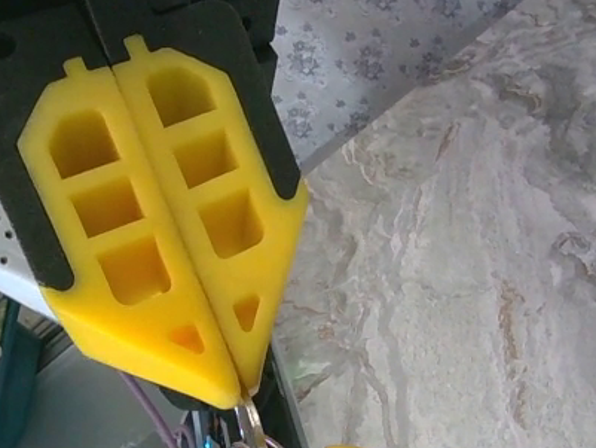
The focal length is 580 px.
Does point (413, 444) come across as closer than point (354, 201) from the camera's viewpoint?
Yes

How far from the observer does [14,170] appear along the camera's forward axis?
3.64 inches

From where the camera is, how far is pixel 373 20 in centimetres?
72.4

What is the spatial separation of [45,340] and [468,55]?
29.62 inches

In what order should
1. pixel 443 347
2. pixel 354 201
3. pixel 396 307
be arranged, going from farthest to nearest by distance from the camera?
pixel 354 201 > pixel 396 307 > pixel 443 347

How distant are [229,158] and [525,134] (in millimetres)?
528

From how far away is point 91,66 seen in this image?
101 mm

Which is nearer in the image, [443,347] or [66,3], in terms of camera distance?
[66,3]

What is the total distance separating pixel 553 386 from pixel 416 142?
0.320m

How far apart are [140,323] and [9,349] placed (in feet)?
2.783

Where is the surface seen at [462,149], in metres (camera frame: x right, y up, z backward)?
(0.168, 0.075, -0.615)

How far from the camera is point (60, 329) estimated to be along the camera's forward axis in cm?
90.2

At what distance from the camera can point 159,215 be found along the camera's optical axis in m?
0.098

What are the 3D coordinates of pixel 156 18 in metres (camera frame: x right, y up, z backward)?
(-0.026, 0.037, -0.105)

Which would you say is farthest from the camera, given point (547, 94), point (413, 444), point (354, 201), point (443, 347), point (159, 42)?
point (354, 201)

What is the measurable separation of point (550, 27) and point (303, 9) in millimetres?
266

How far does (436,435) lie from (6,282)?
34.2 centimetres

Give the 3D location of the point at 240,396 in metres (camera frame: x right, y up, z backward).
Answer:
(-0.010, -0.030, -0.100)

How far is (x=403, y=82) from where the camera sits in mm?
785

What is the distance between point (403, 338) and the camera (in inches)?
20.55

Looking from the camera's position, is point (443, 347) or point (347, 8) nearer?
point (443, 347)

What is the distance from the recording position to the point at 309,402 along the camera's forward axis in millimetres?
542

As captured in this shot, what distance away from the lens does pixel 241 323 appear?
102 millimetres
